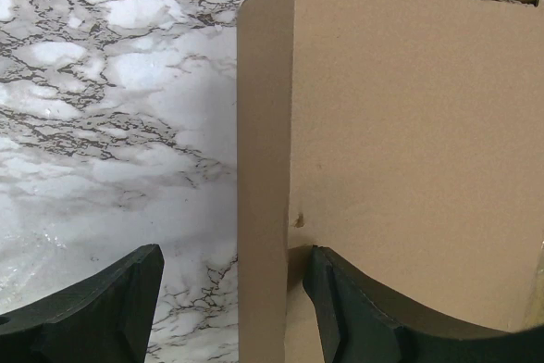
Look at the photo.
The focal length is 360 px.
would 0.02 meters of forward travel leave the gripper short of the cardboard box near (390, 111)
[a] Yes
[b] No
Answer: a
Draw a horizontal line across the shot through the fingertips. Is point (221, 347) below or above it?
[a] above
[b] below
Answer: b
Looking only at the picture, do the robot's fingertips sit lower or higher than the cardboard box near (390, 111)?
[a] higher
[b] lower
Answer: b
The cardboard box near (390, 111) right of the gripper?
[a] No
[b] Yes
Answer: b
